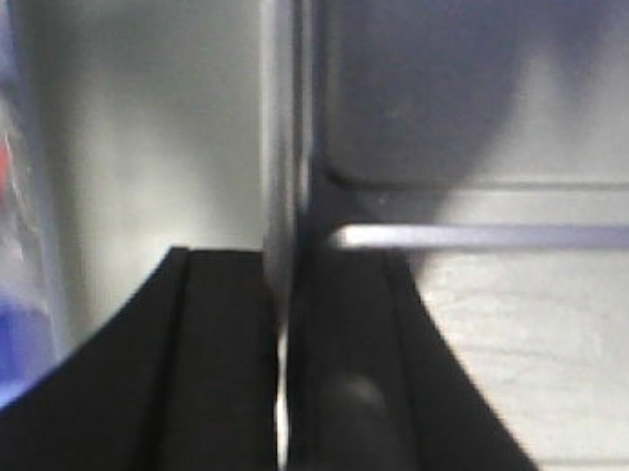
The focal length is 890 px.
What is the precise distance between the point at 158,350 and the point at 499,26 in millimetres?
67

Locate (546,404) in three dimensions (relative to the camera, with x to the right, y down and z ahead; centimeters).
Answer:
(3.7, 2.7, 15.3)

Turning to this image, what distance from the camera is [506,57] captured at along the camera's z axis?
0.411ft

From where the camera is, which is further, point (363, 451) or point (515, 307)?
point (515, 307)

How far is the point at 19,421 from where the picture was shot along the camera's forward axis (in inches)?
2.94

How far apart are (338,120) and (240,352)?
0.149 ft

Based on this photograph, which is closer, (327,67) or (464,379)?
(464,379)

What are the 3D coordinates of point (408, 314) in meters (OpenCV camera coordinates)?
(0.010, 0.008, 0.100)

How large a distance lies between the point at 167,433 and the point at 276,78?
55 millimetres

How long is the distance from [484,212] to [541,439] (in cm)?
4.3

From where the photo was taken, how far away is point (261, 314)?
3.97 inches

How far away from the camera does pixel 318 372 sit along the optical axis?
0.089 metres

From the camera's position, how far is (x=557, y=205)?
137 mm

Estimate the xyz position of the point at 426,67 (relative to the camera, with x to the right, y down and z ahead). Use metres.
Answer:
(0.016, -0.024, 0.125)

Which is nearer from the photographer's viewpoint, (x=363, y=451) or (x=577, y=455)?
(x=363, y=451)

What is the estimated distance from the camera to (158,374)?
85 millimetres

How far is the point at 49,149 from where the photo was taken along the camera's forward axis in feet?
0.548

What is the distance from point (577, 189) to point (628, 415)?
0.134ft

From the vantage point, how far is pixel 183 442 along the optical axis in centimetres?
8.1

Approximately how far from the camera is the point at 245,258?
110mm

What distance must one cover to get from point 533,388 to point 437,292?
0.94 inches
